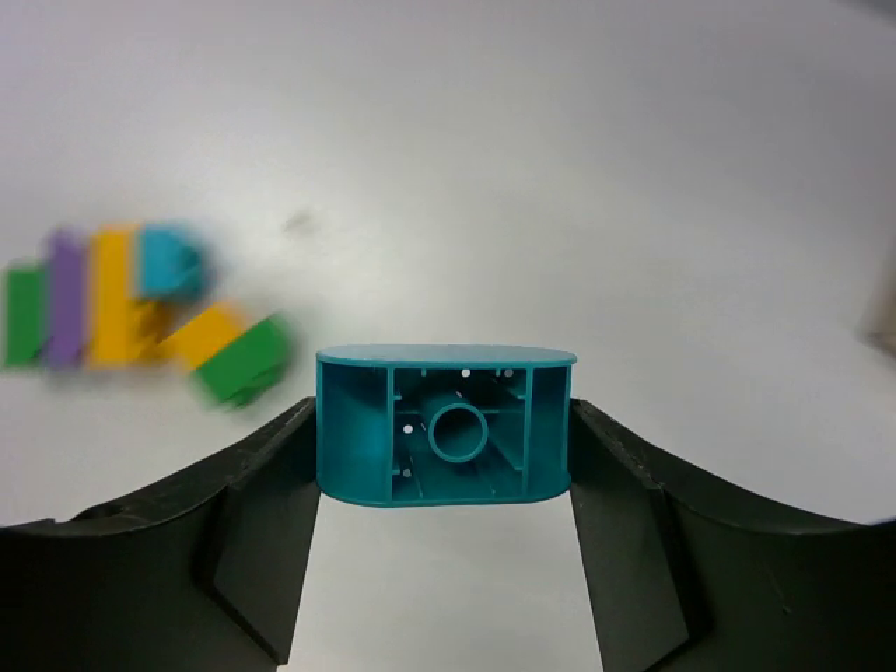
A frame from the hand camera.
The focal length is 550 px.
To tow the plain yellow lego at <216, 328> farther from the purple brick at <66, 342>, which way should the robot drag it, right or left?
A: right
B: left
A
If someone behind the camera can't find the purple brick at <66, 342>, should I say check to the right or left of the plain yellow lego at <216, 328>?
A: left
B: right
A
